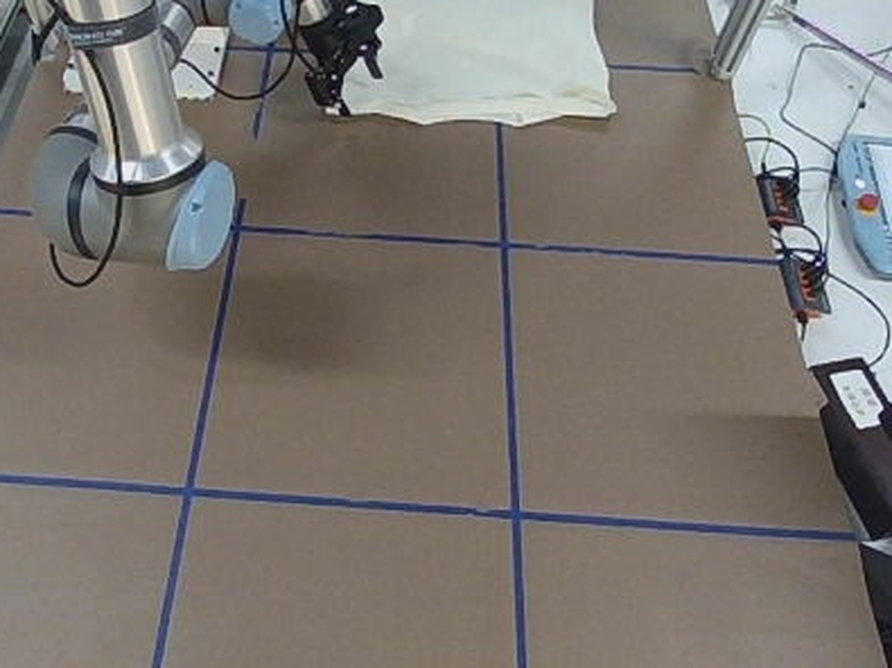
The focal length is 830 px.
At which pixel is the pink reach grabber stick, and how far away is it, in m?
(786, 10), 1.685 m
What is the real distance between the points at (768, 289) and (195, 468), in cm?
83.2
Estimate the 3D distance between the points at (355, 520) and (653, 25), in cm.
105.1
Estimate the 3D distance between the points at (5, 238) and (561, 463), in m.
0.847
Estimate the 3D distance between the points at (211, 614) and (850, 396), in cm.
88.7
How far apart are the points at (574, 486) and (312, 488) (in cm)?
32.2
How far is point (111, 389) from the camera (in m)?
1.096
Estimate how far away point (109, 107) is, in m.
0.776
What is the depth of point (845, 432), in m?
1.104
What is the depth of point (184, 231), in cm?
83.5
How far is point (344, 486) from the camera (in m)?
1.024
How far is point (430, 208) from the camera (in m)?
1.274
